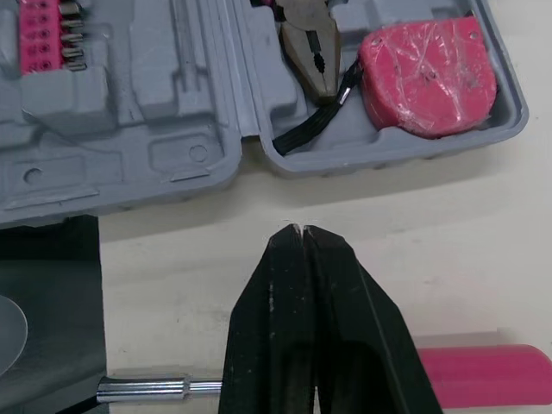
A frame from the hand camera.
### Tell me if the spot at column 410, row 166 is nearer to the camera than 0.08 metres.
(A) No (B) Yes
(A) No

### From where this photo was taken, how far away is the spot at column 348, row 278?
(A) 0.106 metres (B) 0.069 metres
(B) 0.069 metres

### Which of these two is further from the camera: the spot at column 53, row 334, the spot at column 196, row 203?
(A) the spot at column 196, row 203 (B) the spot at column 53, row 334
(B) the spot at column 53, row 334

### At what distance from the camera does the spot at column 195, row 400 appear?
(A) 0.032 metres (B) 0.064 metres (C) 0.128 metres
(C) 0.128 metres

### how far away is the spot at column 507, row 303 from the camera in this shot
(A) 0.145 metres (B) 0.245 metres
(A) 0.145 metres

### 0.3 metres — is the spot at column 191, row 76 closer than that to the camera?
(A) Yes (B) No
(A) Yes

